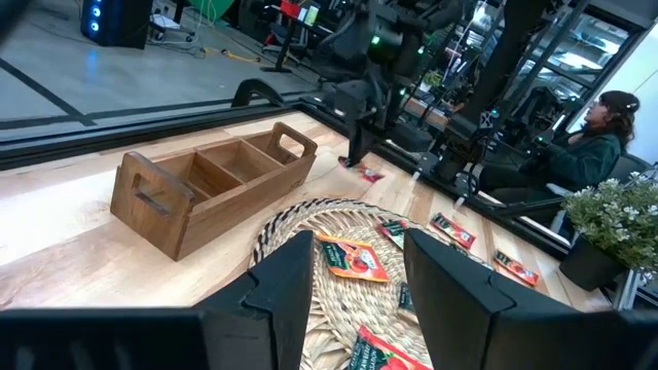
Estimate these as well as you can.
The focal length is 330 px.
does the gripper need to shift right to line up with the wooden compartment tray @ (186,195)
(yes/no)
No

How deep is the wooden compartment tray @ (186,195) relative to the fingertips, in the gripper's pointing direction, in mm? Use a full sentence.
Moving straight along its axis, the tool tip reaches the level of the wooden compartment tray @ (186,195) after 141 mm.

